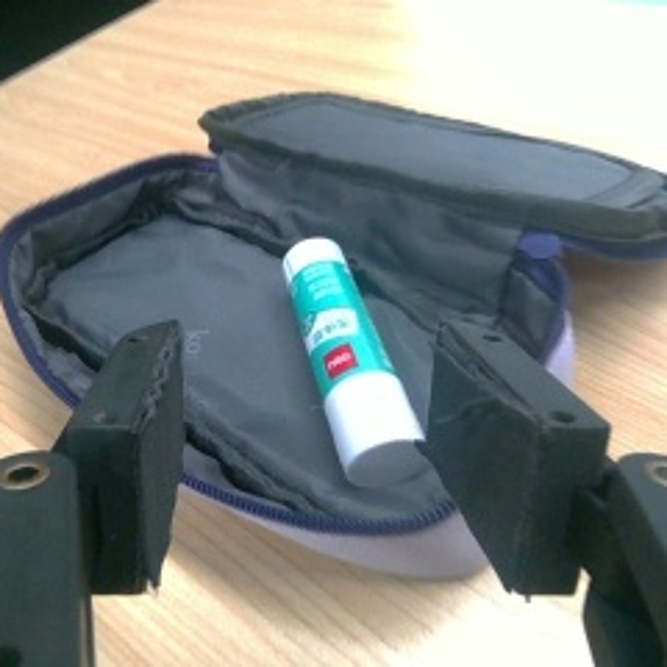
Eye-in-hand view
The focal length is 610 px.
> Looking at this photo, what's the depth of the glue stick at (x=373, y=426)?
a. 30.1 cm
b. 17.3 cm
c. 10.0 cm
b
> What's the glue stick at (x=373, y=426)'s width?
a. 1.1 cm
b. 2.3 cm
b
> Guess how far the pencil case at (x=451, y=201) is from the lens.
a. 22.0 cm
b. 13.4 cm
a
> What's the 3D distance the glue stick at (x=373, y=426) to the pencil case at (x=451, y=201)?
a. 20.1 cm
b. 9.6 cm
b
